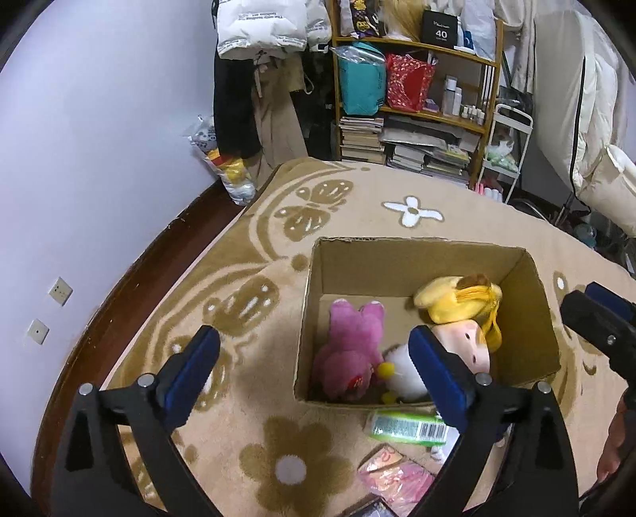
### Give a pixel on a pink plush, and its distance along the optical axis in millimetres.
(353, 341), 232 mm

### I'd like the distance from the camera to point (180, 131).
878 mm

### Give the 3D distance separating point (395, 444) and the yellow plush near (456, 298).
169 mm

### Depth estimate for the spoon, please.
no spoon in view

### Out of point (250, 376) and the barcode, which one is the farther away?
point (250, 376)

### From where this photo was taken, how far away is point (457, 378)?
69 mm

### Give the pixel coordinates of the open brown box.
(429, 274)

